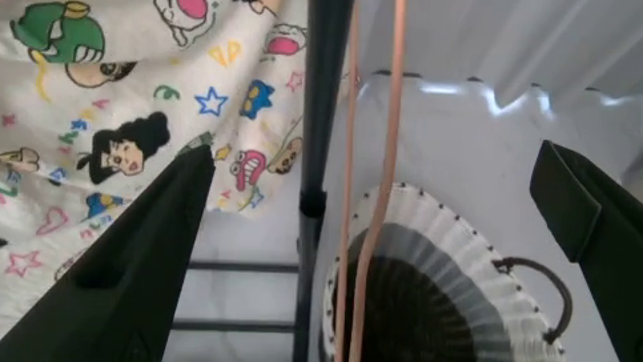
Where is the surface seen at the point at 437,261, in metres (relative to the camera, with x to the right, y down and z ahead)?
(0.242, 0.167, 0.893)

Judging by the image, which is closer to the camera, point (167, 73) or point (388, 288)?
point (167, 73)

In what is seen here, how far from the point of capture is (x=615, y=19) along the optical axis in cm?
98.6

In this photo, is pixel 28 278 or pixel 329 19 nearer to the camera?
pixel 329 19

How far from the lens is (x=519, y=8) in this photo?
40.17 inches

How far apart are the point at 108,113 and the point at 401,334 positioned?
0.91m

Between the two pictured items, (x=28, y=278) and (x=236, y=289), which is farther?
(x=236, y=289)

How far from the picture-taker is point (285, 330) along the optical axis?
105.8cm

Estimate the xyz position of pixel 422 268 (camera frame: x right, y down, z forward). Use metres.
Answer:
(0.227, 0.194, 0.960)

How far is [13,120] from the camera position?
248 millimetres

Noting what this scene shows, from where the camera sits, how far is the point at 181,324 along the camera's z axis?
1.04 m

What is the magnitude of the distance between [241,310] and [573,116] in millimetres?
1140

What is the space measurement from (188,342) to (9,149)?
2.914 feet

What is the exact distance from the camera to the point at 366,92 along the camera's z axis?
4.248 feet

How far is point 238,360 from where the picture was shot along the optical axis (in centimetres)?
103.2

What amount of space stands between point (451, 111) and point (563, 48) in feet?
1.11

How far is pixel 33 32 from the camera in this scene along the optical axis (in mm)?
228

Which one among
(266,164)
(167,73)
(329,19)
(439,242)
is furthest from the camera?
(439,242)

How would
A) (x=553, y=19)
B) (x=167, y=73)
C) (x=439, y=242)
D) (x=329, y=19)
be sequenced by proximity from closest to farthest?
(x=329, y=19)
(x=167, y=73)
(x=439, y=242)
(x=553, y=19)

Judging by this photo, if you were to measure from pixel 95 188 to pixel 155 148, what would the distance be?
0.05 meters

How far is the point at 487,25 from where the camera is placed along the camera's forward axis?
1087mm

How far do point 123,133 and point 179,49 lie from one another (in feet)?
0.25

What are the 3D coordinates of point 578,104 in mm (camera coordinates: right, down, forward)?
(821, -245, 1323)
